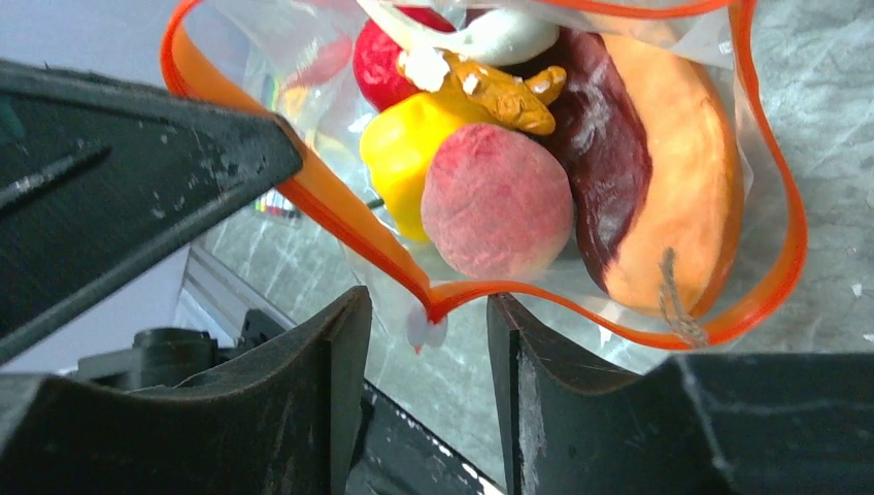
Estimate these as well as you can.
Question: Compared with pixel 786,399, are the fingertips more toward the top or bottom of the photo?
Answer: top

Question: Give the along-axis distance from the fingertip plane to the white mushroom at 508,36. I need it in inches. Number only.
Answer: 6

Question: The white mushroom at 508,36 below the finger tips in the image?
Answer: no

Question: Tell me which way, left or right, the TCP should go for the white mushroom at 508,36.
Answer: right

